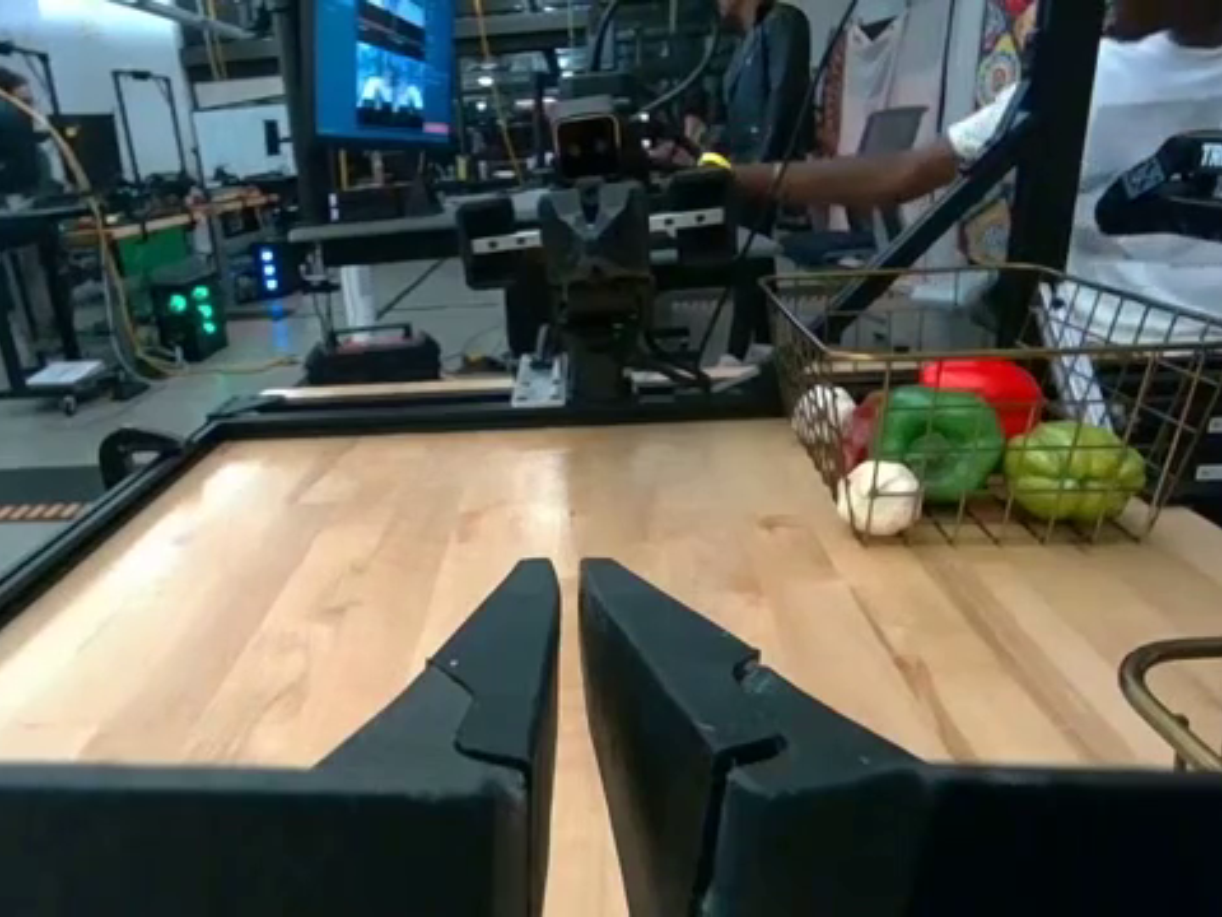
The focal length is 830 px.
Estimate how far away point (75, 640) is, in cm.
46.7
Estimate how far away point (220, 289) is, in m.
5.498
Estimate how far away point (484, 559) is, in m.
0.523
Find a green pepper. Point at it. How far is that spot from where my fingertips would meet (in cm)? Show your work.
Where the fingertips would meet: pixel (568, 611), depth ≈ 11.0 cm
Green pepper: pixel (940, 436), depth ≈ 51.6 cm
Forward = object depth - fingertip depth = 51.6 - 11.0 = 40.6 cm
Right of the fingertips ≈ 27.2 cm
Down from the fingertips ≈ -3.8 cm
Total distance = sqrt(forward^2 + right^2 + down^2) = sqrt(40.6^2 + 27.2^2 + (-3.8)^2) = 49.0 cm
